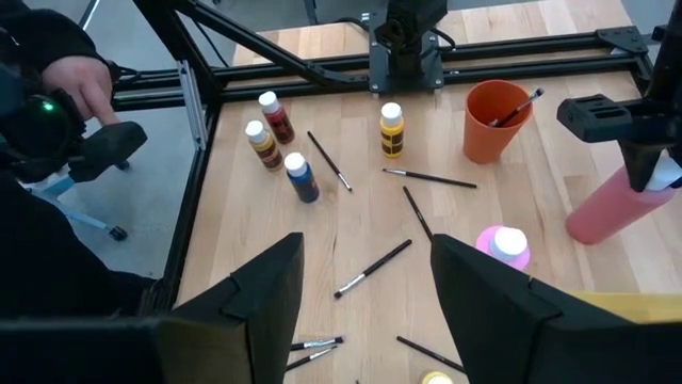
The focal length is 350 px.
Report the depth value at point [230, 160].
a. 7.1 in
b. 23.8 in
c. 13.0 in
b
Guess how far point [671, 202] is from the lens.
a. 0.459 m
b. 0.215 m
a
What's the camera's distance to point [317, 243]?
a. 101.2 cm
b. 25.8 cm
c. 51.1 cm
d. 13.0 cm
c
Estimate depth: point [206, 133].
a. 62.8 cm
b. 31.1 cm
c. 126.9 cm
a
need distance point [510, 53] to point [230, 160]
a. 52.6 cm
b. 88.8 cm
a
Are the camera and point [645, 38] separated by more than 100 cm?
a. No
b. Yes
a
